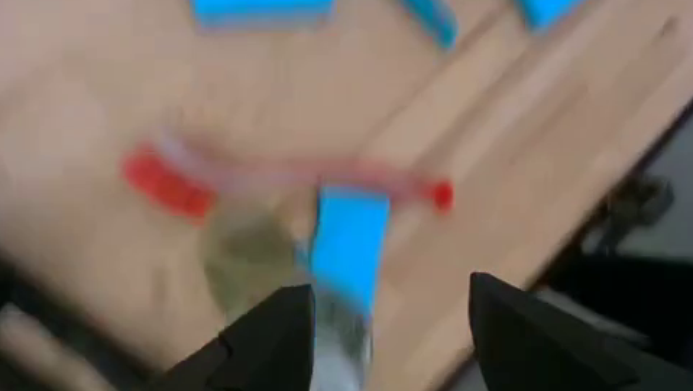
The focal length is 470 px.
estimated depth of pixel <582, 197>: 19.1 in
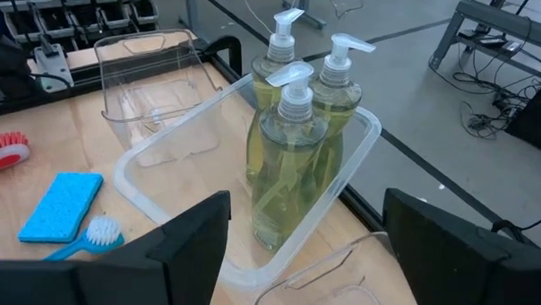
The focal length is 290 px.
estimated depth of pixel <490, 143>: 69.9 in
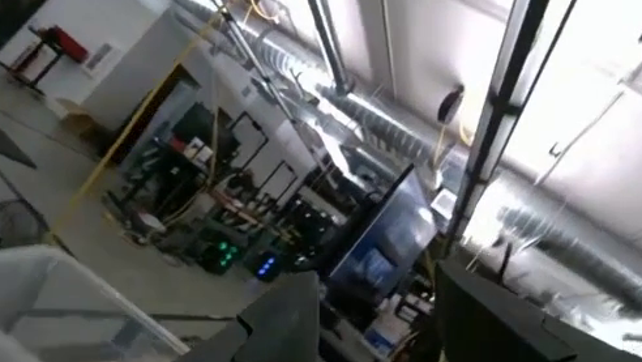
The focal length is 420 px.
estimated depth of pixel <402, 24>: 126.4 in
